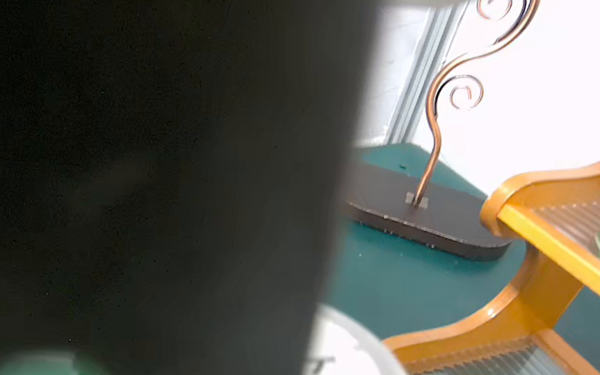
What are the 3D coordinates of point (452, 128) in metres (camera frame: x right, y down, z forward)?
(0.220, -0.078, 0.830)

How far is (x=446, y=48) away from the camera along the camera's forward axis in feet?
2.637

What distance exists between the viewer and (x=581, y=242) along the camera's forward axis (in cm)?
34.1

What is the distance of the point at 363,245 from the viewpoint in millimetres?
596

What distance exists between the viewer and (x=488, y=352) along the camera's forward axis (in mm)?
474

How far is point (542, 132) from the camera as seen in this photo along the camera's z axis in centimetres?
72.4

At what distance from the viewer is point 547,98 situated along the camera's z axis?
2.343ft

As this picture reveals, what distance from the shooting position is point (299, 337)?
31mm

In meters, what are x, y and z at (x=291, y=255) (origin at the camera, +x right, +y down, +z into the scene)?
(-0.001, 0.004, 0.030)

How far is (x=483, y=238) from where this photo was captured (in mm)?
643

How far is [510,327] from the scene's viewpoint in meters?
0.475
